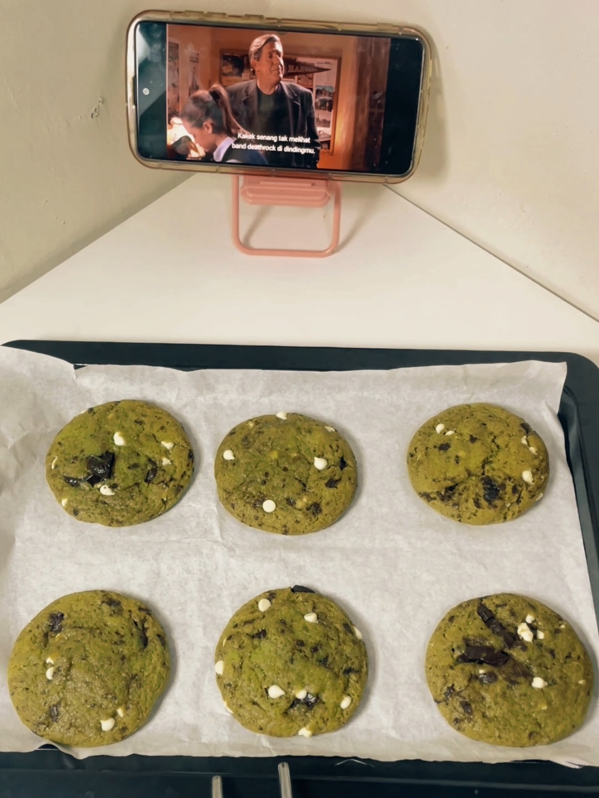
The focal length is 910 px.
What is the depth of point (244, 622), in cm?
44.1
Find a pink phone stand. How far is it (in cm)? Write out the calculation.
Location: (286, 197)
Edges: (233, 201), (340, 212)
Apparent size = sqrt((340 - 233)^2 + (212 - 201)^2) = 108 px
True size ≈ 6.3 cm
Distance = focal length * true size / apparent size = 910 * 6.3 / 108 = 53.1 cm
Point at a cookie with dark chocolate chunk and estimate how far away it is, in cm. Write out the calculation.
Location: (508, 671)
Edges: (432, 636), (587, 708)
Apparent size = sqrt((587 - 432)^2 + (708 - 636)^2) = 171 px
True size ≈ 8.1 cm
Distance = focal length * true size / apparent size = 910 * 8.1 / 171 = 43.1 cm
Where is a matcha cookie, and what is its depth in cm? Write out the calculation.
Location: (88, 669)
Edges: (22, 720), (155, 619)
Apparent size = sqrt((155 - 22)^2 + (720 - 619)^2) = 167 px
True size ≈ 7.9 cm
Distance = focal length * true size / apparent size = 910 * 7.9 / 167 = 43.0 cm
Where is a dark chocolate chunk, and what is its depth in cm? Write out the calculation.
Location: (483, 656)
Edges: (460, 654), (508, 658)
Apparent size = sqrt((508 - 460)^2 + (658 - 654)^2) = 48 px
True size ≈ 2.3 cm
Distance = focal length * true size / apparent size = 910 * 2.3 / 48 = 43.6 cm
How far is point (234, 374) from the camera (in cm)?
49.7
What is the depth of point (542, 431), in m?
0.491
